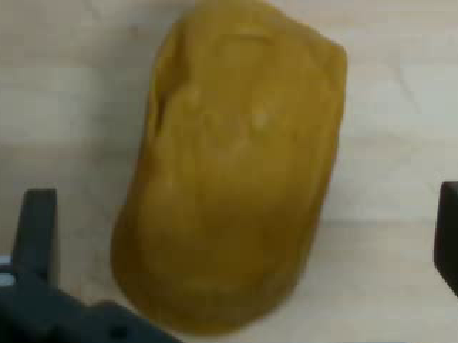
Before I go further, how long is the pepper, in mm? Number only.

91

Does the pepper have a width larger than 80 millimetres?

no

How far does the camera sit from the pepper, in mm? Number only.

214

